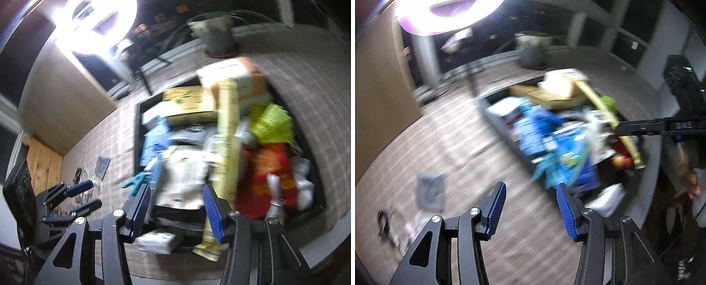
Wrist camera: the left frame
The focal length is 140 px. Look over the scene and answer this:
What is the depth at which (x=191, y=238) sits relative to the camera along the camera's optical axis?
0.190m

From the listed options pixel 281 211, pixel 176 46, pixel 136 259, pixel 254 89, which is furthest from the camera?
pixel 176 46

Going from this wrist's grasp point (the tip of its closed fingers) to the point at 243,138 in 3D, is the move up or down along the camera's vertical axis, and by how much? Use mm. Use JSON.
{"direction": "up", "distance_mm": 54}

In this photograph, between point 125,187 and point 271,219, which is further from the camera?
point 125,187

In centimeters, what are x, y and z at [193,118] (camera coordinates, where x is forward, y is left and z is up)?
(23.5, -3.1, 5.7)

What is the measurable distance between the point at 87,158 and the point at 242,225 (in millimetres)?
584

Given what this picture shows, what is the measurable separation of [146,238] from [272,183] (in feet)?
0.637

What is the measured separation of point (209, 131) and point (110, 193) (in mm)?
318

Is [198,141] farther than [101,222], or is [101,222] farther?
[198,141]

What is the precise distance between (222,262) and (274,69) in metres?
0.478

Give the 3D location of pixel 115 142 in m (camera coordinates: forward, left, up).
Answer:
(0.419, 0.202, 0.028)

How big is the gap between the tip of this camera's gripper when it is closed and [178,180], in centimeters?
5.9

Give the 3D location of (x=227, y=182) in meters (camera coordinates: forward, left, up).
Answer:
(0.134, -0.055, -0.034)

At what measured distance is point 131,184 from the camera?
247 millimetres

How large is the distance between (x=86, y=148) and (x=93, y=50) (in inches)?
16.61

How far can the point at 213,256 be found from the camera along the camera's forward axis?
0.109 meters

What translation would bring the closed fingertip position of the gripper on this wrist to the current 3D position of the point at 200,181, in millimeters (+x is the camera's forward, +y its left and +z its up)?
(46, -33, -4)

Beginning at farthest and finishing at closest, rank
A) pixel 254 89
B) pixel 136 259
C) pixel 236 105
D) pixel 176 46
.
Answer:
pixel 176 46 > pixel 136 259 > pixel 254 89 > pixel 236 105

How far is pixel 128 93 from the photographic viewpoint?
19.87 inches

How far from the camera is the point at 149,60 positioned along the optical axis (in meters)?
0.487

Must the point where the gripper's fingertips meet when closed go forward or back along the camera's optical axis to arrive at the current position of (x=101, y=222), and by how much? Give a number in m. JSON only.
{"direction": "back", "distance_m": 0.061}

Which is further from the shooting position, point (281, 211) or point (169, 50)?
point (169, 50)

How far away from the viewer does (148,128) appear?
0.322 m

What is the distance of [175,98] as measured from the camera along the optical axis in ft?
0.895

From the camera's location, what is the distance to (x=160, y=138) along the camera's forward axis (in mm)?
239

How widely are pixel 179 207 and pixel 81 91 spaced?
545 millimetres

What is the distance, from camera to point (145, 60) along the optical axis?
0.478m
